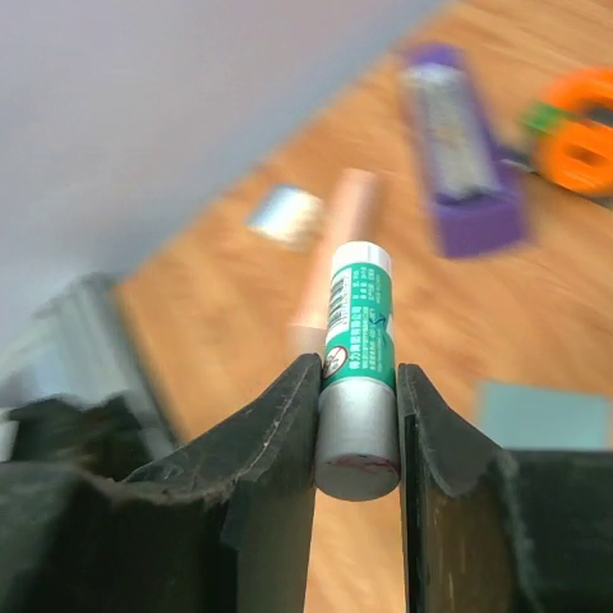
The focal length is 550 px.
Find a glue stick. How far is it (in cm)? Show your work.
Pixel: (358, 414)
Opposite edges: (323, 371), (393, 371)
Size in the image = 393 − 323 = 70 px
Actual size ≈ 1.7 cm
Depth = focal length × actual size / size in the image = 550 × 1.7 / 70 = 13.4 cm
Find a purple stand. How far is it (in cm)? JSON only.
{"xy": [483, 222], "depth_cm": 50.9}
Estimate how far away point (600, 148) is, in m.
0.524
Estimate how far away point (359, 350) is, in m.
0.138
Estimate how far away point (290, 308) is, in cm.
60.7
